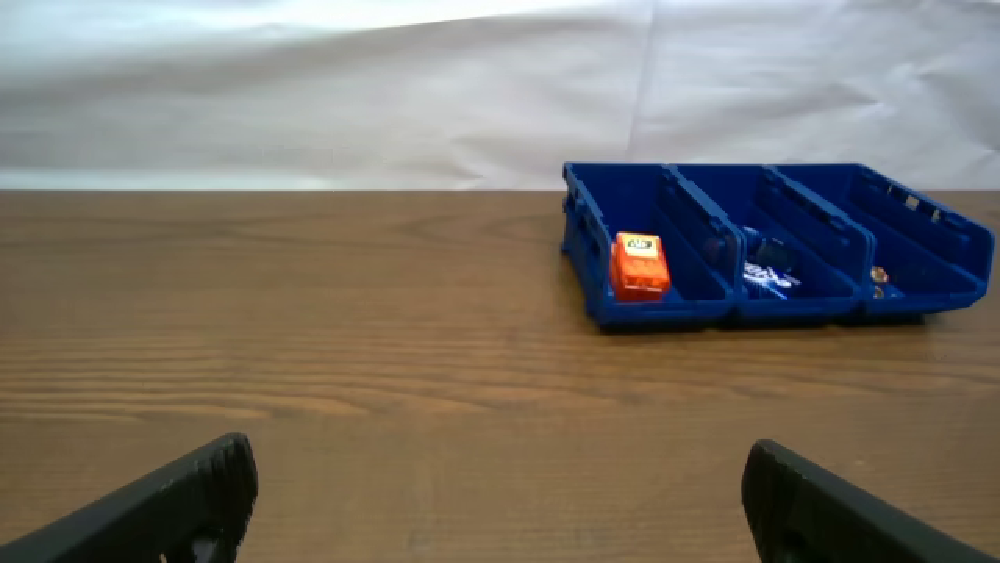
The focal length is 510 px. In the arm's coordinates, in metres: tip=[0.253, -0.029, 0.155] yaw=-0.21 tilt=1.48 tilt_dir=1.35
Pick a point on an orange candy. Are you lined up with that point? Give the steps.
Orange candy: pixel (641, 276)
Where the gripper would land if lowered vertically: below the picture
Error right in the picture ≈ 0.102 m
Error up in the picture ≈ 0.268 m
Picture right, in the arm's axes = (cos(yaw), sin(yaw)) = (cos(-0.21), sin(-0.21)) = (0.978, -0.208)
Picture up, in the arm's axes = (-sin(yaw), cos(yaw)) = (0.208, 0.978)
Move = error right × picture right + error up × picture up = 0.102 × (0.978, -0.208) + 0.268 × (0.208, 0.978) = (0.155, 0.241) m
Goal = tip + move = (0.253, -0.029) + (0.155, 0.241) = (0.408, 0.212) m
Length of the move = √(0.155² + 0.241²) = 0.287 m
Lined up (within 0.02 m)? 0.287 ≥ 0.02, so no
